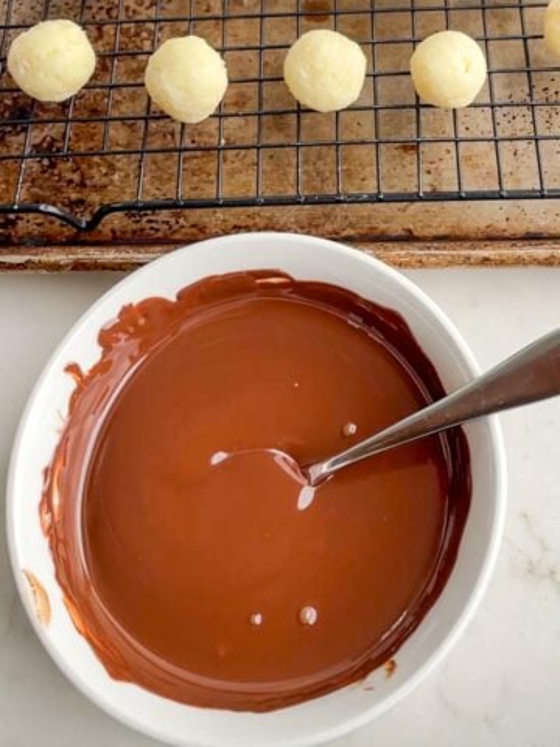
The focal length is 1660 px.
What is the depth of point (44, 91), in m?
0.537
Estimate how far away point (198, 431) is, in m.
0.514
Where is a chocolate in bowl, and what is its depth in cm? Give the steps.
Pixel: (243, 522)
Edges: (203, 705), (296, 282)
Size in pixels = sqrt((296 - 203)^2 + (705 - 282)^2) = 433 px
Real size: about 13.4 cm
Distance = focal length * real size / size in pixels = 1660 * 13.4 / 433 = 51.4 cm
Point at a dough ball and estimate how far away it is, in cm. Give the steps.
Pixel: (52, 59)
Edges: (10, 72), (92, 49)
Size in pixels = sqrt((92 - 10)^2 + (72 - 49)^2) = 85 px
Real size: about 2.8 cm
Distance = focal length * real size / size in pixels = 1660 * 2.8 / 85 = 54.7 cm
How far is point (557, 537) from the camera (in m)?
0.532
